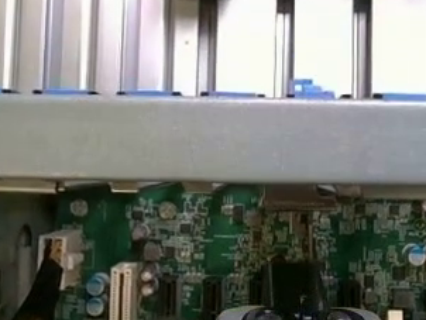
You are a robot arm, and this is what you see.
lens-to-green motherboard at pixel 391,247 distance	25.3 cm
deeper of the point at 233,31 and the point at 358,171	the point at 233,31
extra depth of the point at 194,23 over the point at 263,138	17.5 cm
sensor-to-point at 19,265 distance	24.9 cm
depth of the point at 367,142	10.5 cm
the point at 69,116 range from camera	10.9 cm
